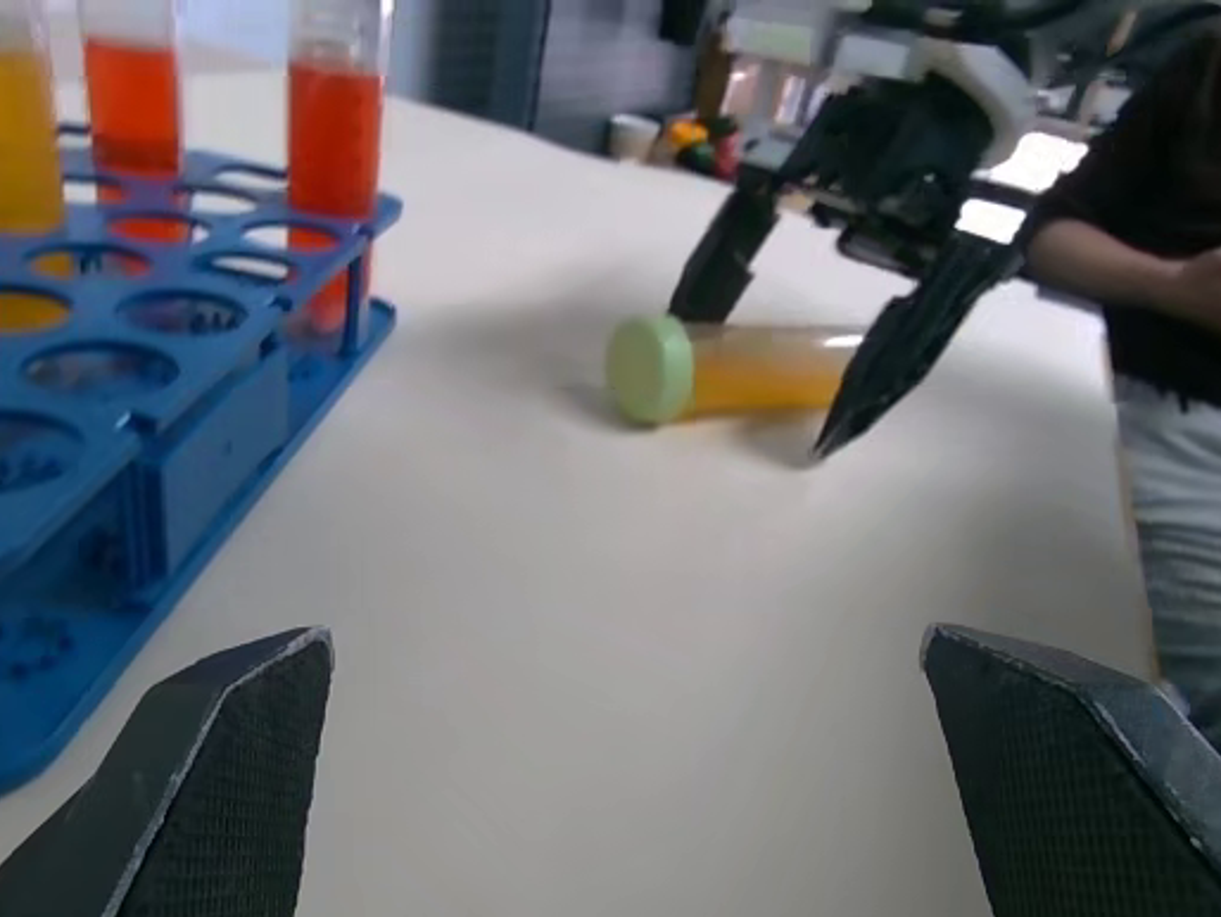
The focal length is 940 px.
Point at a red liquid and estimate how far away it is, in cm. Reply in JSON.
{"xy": [336, 100], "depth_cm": 28.1}
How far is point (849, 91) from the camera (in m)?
0.30
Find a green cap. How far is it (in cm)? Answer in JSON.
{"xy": [652, 367], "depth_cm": 30.7}
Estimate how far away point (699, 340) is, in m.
0.32
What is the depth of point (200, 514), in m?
0.21
